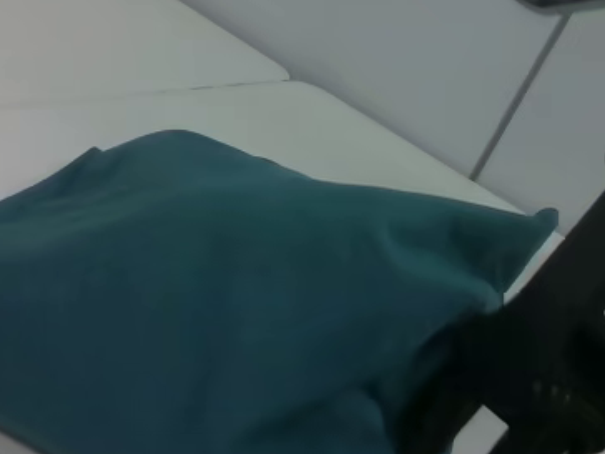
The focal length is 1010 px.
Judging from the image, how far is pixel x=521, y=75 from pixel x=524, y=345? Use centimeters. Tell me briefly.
Pixel x=521, y=75 and pixel x=524, y=345 are 52.8cm apart.

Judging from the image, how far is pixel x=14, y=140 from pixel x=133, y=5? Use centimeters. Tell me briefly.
Pixel x=14, y=140 and pixel x=133, y=5 are 36.4cm apart.

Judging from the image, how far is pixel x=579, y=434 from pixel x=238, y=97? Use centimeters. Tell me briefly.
Pixel x=579, y=434 and pixel x=238, y=97 are 50.4cm apart.

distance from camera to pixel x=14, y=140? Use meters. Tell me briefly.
Measured from the camera, pixel x=14, y=140 is 0.551m away.

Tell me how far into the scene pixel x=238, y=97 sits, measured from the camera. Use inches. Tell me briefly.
From where the picture was taken, pixel x=238, y=97 is about 31.0in away.

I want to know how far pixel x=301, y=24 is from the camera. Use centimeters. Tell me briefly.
Along the camera's viewing axis, pixel x=301, y=24 is 92.1cm out.

